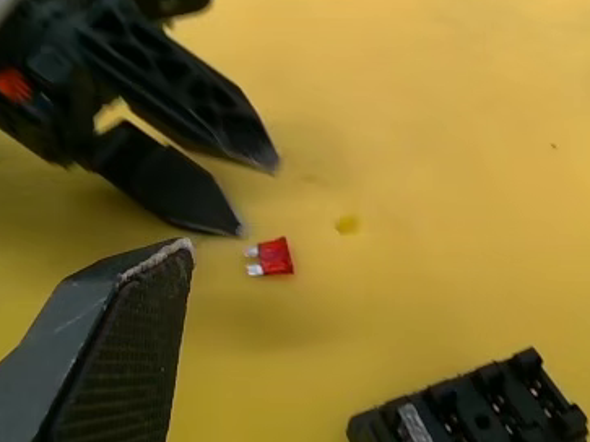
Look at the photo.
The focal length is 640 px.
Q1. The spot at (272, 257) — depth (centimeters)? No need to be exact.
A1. 26 cm

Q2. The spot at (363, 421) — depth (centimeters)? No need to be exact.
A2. 20 cm

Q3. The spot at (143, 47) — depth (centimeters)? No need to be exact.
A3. 23 cm

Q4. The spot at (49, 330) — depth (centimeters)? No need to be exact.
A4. 7 cm

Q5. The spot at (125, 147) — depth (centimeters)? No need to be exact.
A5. 29 cm

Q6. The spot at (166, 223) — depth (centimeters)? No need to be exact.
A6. 28 cm

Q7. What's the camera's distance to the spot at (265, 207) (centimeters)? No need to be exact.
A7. 29 cm

